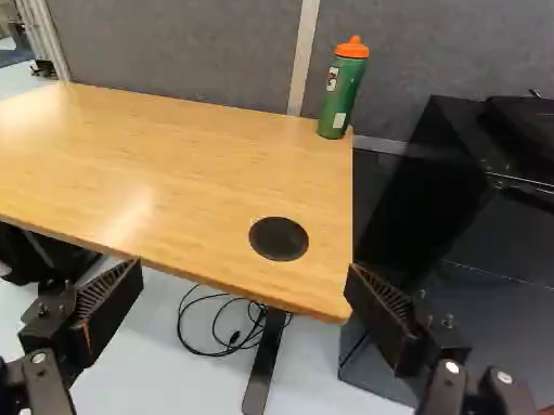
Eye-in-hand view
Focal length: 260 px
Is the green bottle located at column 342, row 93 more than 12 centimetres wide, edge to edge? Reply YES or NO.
NO
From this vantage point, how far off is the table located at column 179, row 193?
49.5 centimetres
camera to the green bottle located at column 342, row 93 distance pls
59.3 centimetres
